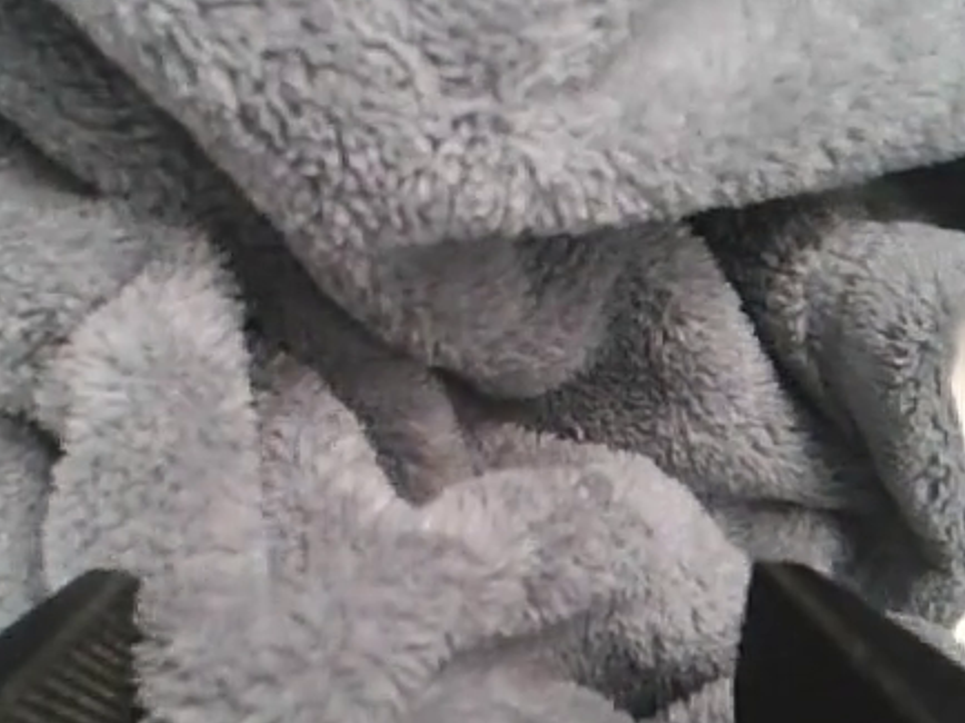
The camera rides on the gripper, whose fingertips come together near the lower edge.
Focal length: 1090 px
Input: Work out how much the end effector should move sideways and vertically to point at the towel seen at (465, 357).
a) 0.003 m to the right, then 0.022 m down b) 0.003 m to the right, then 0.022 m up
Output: b
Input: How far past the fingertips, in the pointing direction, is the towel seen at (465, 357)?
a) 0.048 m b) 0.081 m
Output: a
